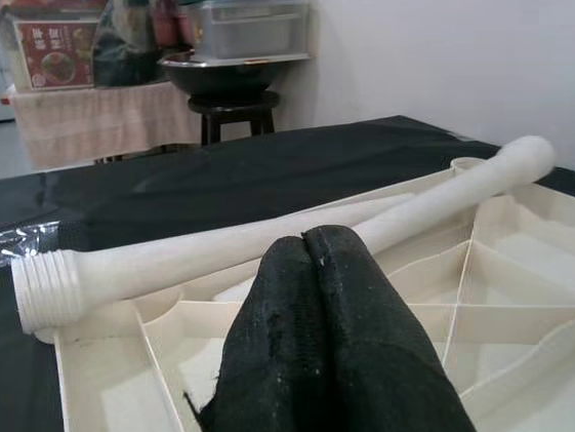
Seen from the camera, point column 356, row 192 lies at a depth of 52.5 cm.
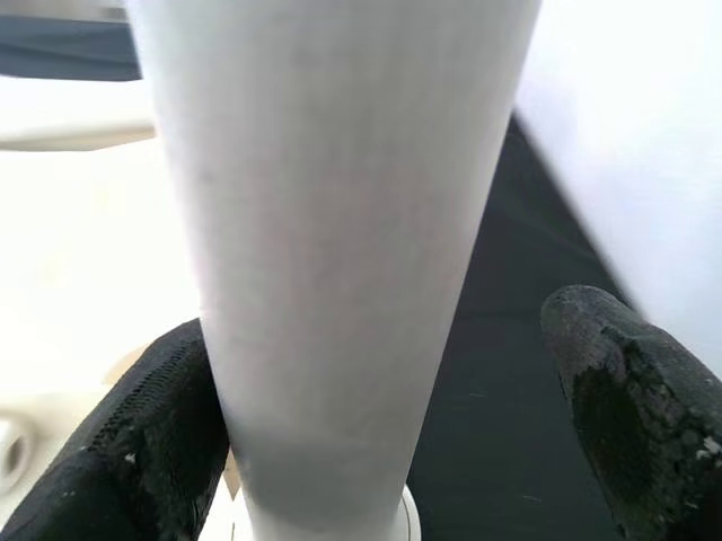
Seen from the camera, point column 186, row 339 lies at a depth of 7.6 cm.
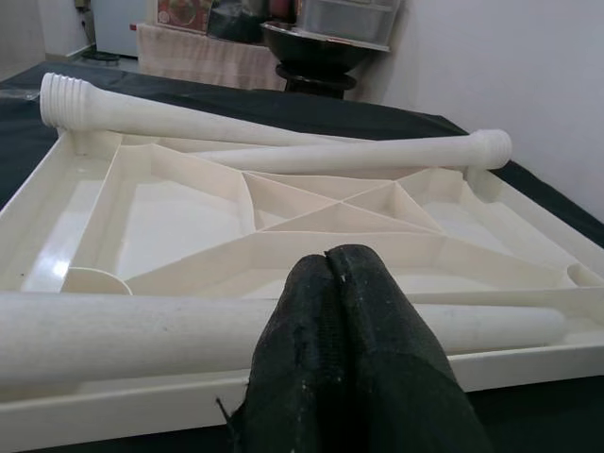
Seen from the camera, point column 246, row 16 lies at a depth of 129.0 cm.
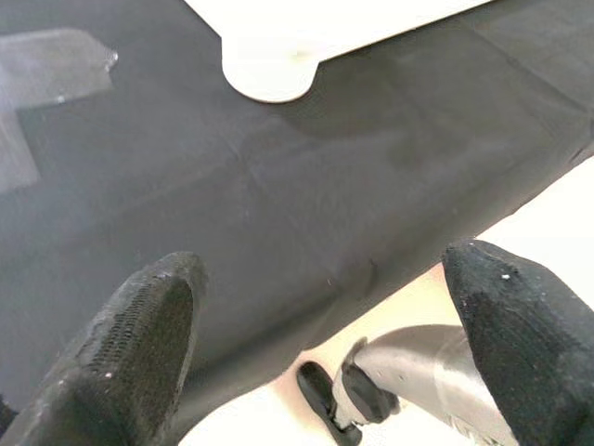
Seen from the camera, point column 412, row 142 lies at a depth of 28.0 cm.
